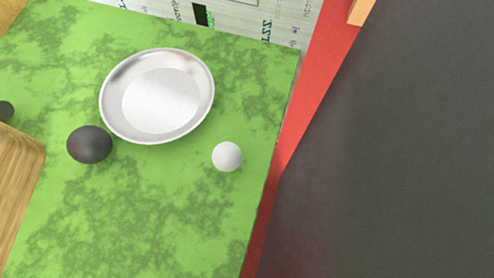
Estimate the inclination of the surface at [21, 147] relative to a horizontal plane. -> ~90°
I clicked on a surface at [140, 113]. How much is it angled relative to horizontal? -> ~0°
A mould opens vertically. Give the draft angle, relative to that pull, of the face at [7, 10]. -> ~0°
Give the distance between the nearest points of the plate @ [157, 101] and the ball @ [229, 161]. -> ~5 centimeters
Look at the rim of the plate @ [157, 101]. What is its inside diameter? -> ~18 centimeters
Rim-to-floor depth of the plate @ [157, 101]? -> ~2 centimeters
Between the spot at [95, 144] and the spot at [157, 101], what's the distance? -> ~12 centimeters
